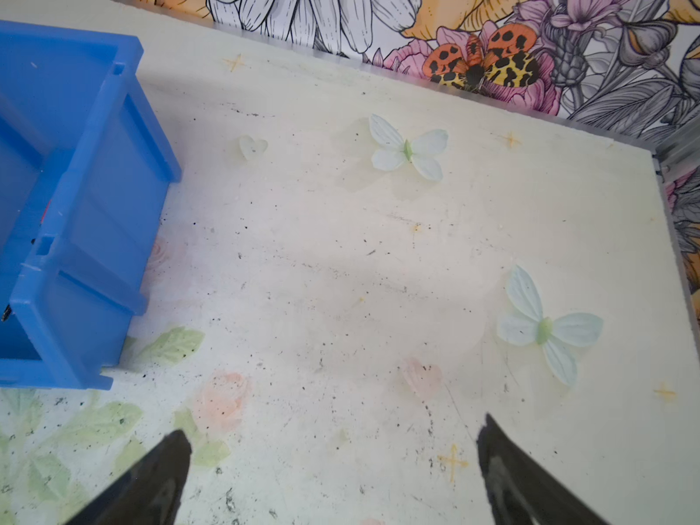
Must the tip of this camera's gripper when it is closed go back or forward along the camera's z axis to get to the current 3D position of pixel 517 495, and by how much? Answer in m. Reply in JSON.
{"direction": "back", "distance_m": 0.019}

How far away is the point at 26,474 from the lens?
7.72 inches

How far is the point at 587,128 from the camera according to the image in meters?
0.462

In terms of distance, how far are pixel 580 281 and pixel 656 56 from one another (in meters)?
0.282

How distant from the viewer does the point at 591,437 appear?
26.8cm

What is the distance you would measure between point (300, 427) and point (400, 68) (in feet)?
1.525

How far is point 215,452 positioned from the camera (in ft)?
0.720

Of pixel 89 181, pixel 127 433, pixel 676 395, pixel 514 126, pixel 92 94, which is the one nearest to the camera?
pixel 89 181

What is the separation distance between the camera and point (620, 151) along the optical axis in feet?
1.386

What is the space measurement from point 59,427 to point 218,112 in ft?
1.075

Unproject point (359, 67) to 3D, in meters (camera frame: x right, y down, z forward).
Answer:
(0.011, -0.255, 0.425)

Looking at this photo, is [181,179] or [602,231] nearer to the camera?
[181,179]

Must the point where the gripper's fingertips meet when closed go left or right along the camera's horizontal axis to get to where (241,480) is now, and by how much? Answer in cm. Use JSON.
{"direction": "left", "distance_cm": 7.7}

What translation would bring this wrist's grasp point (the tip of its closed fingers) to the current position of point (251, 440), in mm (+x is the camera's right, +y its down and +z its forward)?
(-73, 80, 135)

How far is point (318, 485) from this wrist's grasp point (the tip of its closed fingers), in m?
0.171

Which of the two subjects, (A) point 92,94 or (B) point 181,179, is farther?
(B) point 181,179

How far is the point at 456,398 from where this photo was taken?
10.37 inches

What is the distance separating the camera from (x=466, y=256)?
32.3 centimetres

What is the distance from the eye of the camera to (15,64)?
230mm

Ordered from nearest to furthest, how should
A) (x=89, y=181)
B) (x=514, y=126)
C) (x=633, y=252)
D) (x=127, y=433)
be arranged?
(x=89, y=181)
(x=127, y=433)
(x=633, y=252)
(x=514, y=126)

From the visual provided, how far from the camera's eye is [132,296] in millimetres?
232

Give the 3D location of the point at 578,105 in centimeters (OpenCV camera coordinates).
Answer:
(32.4, -20.8, 44.8)

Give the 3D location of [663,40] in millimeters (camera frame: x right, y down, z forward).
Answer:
(359, -239, 371)

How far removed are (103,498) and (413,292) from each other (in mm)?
265

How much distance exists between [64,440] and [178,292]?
0.424 ft

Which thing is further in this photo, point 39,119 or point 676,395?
point 676,395

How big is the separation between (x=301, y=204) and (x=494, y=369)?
0.245 meters
